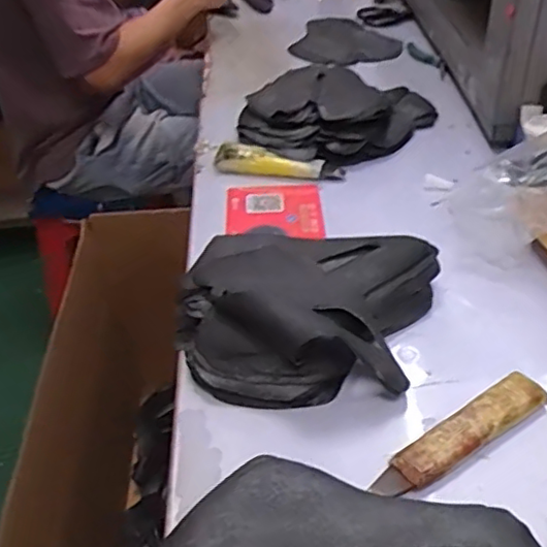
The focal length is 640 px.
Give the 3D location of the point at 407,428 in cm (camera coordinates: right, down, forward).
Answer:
(11.5, 13.4, 54.1)

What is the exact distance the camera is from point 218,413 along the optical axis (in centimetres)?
56.6

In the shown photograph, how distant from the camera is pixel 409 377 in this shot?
22.82 inches

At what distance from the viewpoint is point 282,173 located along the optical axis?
2.908 feet

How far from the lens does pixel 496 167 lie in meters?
0.67

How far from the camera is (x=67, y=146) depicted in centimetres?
136.9

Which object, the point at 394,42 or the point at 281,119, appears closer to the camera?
the point at 281,119

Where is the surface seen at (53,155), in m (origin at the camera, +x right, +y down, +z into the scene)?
(-0.464, -0.247, 1.411)

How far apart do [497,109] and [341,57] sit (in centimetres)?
44.1

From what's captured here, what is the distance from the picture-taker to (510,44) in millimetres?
839

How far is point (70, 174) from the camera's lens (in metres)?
1.39

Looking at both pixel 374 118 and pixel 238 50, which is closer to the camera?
pixel 374 118

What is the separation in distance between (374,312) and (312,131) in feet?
1.17

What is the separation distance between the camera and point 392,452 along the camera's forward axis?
1.692 ft

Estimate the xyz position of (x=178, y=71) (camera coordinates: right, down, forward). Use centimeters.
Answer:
(-19.8, -42.1, 139.5)

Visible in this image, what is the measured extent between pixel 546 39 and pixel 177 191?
90.6cm

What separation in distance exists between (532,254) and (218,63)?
712 mm

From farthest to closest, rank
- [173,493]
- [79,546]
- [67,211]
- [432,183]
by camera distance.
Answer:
1. [67,211]
2. [79,546]
3. [432,183]
4. [173,493]

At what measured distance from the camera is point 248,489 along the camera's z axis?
47.0 centimetres

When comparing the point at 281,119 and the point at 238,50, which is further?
the point at 238,50

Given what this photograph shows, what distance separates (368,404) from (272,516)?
6.08 inches

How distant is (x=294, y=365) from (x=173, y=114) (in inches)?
41.31

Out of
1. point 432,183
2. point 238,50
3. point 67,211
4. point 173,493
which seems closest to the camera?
point 173,493
